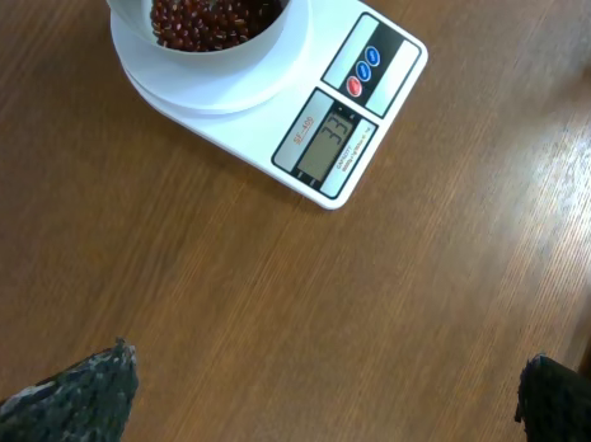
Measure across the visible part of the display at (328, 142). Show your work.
Physical size ≈ 5.0 cm
Edge pixels: (309, 174), (343, 118)
Size in pixels = √((343 - 309)² + (174 - 118)²) = 66 px
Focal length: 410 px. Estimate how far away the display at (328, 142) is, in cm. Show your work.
Distance = focal length × physical size / size in pixels = 410 × 5.0 / 66 = 31.1 cm
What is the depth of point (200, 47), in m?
0.277
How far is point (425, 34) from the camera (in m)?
0.343
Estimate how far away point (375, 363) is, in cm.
30.3
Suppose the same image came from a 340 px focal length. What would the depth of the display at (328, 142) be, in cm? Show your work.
Distance = focal length × physical size / size in pixels = 340 × 5.0 / 66 = 25.8 cm
